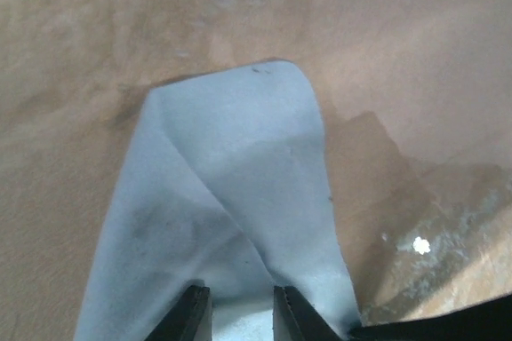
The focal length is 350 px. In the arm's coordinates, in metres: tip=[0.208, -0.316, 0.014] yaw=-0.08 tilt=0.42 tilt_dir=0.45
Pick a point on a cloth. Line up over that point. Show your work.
Cloth: pixel (221, 202)
Spot straight below the gripper: (237, 296)
Error right in the image ≈ -0.003 m
Error up in the image ≈ 0.028 m
Image right, in the arm's axes = (cos(yaw), sin(yaw)) = (cos(-0.08), sin(-0.08)) = (0.997, -0.080)
Image up, in the arm's axes = (-sin(yaw), cos(yaw)) = (0.080, 0.997)
Move = error right × image right + error up × image up = -0.003 × (0.997, -0.080) + 0.028 × (0.080, 0.997) = (-0.001, 0.028) m
New position = tip + move = (0.208, -0.316) + (-0.001, 0.028) = (0.207, -0.288) m
Length of the move = √((-0.001)² + 0.028²) = 0.028 m
Lined up already (within 0.02 m)? 0.028 ≥ 0.02, so no
